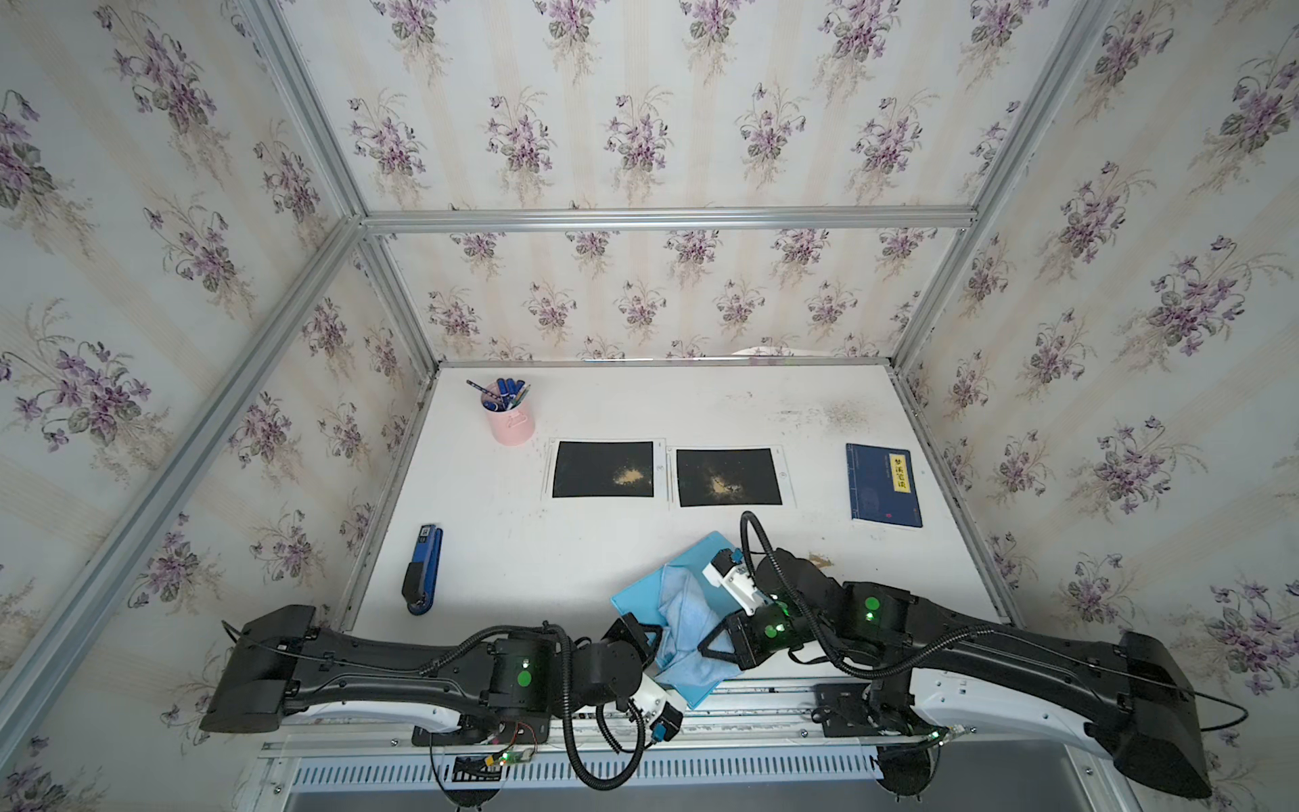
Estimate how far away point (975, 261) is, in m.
1.015
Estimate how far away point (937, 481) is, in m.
1.034
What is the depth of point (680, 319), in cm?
119.9
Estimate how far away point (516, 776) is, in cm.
70.4
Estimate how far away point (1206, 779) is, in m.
0.423
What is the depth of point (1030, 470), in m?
0.884
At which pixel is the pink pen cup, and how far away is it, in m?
(513, 425), 1.019 m
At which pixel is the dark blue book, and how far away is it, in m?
(883, 490), 1.003 m
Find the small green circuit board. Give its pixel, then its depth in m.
(507, 758), 0.712 m
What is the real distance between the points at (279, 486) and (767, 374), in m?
1.023
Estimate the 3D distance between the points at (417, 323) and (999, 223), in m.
1.251
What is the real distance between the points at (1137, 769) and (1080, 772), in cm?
35.9
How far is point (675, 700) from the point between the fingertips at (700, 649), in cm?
8.2
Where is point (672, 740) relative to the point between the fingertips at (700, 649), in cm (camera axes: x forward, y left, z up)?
-8.9, 4.4, -7.1
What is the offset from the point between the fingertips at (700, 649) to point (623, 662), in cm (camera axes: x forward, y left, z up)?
-15.8, 10.1, 6.2
